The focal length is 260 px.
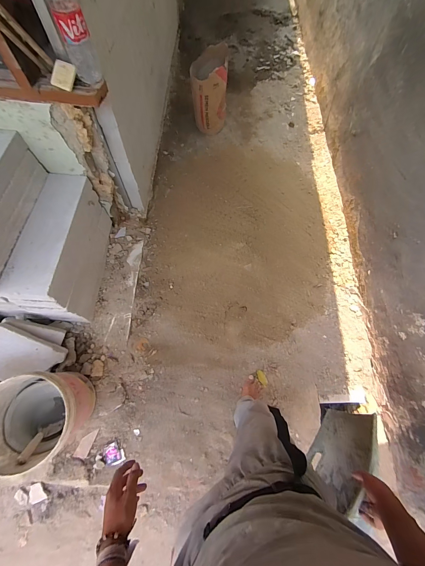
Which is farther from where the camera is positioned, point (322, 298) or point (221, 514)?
point (322, 298)

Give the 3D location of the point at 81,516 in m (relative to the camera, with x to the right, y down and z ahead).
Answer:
(-0.556, 0.987, 1.177)

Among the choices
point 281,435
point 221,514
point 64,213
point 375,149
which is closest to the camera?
point 221,514

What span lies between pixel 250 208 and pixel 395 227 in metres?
0.723

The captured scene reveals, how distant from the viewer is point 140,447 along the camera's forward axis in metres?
1.263

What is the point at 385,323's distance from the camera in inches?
52.35

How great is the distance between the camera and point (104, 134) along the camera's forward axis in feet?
3.777

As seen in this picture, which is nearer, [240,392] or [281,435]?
[281,435]

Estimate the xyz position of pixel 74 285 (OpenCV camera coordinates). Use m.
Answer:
(-0.623, 0.008, 1.203)

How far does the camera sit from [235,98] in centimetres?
211.6

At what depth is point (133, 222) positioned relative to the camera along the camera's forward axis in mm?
1628

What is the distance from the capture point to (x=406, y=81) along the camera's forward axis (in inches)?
44.52

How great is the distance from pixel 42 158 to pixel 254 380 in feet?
4.794

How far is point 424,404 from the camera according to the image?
1.105 metres

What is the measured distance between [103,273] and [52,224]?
1.439 ft

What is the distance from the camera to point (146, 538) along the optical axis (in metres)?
1.135

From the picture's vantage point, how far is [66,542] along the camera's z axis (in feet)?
3.745

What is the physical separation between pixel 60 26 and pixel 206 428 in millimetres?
1613

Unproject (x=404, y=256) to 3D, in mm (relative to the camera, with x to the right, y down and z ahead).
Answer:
(908, -128, 1187)

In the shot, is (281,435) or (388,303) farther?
(388,303)

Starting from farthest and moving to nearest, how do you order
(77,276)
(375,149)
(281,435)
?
(375,149), (77,276), (281,435)

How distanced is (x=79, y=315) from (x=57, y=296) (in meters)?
0.219

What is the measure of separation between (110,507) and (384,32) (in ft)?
7.052
